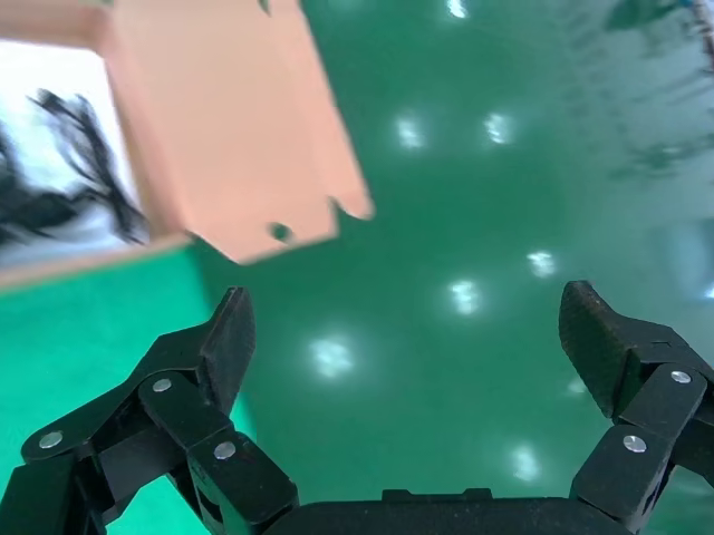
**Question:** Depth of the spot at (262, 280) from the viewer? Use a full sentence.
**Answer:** Seen from the camera, the spot at (262, 280) lies at a depth of 51.7 cm.

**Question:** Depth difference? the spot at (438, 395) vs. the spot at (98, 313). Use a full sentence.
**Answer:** Compared with the spot at (98, 313), the spot at (438, 395) is farther from the lens by 17.6 cm.

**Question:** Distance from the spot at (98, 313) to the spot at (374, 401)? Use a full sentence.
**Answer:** Between the spot at (374, 401) and the spot at (98, 313), the distance is 30.1 cm.

